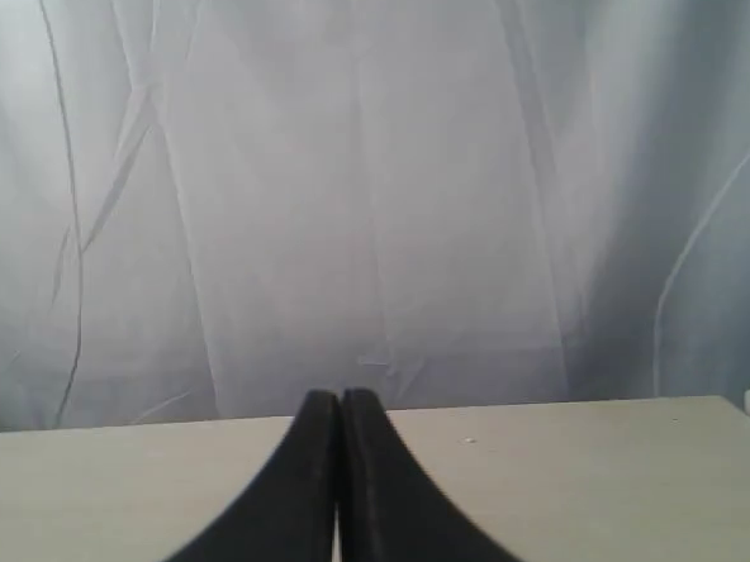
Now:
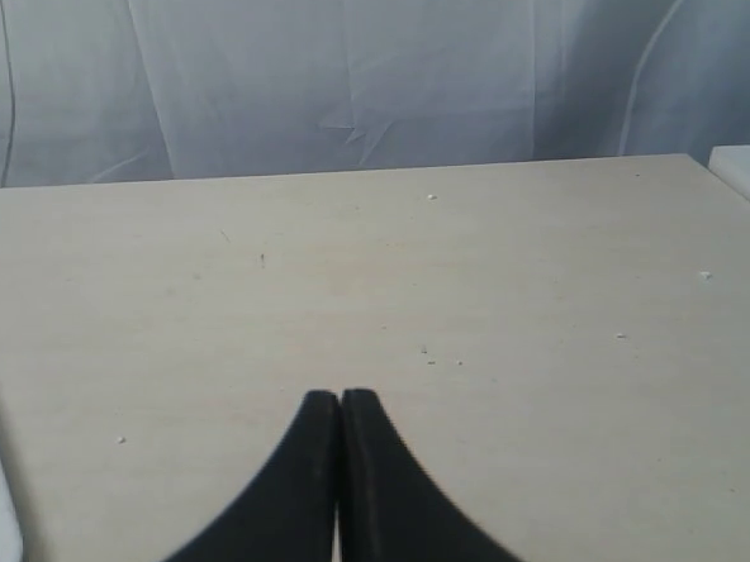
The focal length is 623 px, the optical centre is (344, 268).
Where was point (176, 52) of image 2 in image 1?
[229, 301]
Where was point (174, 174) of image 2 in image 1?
[218, 410]
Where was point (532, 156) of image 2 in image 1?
[567, 396]
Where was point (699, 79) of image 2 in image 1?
[720, 321]
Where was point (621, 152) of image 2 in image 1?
[656, 393]
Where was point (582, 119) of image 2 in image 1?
[610, 358]
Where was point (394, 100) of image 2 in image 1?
[427, 340]
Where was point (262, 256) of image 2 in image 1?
hidden
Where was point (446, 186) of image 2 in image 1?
[482, 428]
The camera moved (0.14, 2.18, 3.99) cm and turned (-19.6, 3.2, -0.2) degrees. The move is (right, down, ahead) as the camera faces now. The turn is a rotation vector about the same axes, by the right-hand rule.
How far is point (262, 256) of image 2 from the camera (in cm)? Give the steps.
In image 1: hidden, so can't triangulate
Depth ~ 54.0 cm
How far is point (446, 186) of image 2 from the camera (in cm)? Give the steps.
In image 1: (482, 428)
Lens distortion: small
With the camera's turn undone = (482, 428) rotated by (19.6, -3.2, 0.2) degrees = (442, 211)
Parallax in y = 211 - 186 = 25 px
Pixels from centre = 211 - 268 = -57 px
Depth = (focal length * move down - pixels from centre * move ahead) / parallax = (623 * 2.18 - (-57) * 3.99) / 25 = (1358.14 - (-227.43)) / 25 = 1585.57 / 25 = 63.4 cm
